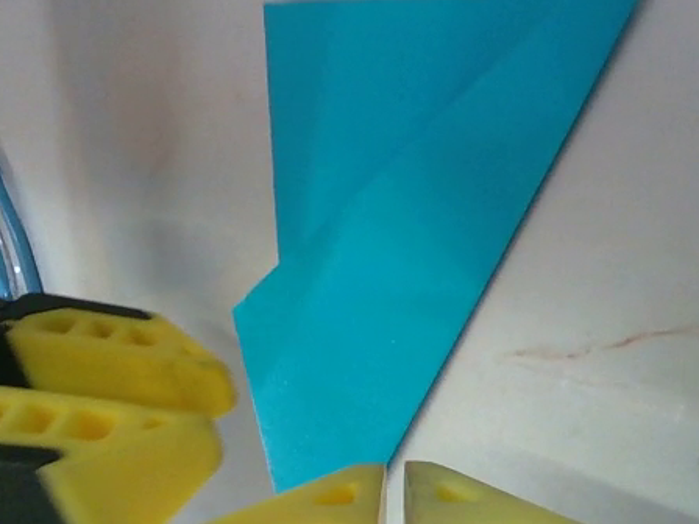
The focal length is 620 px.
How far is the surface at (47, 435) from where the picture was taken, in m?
0.141 metres
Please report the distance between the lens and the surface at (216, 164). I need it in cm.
19.5 centimetres
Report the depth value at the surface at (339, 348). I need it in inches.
6.2 inches
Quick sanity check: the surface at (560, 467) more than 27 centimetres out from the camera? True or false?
false
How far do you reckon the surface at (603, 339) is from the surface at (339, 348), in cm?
7.4 centimetres
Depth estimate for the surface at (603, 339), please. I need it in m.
0.101 metres
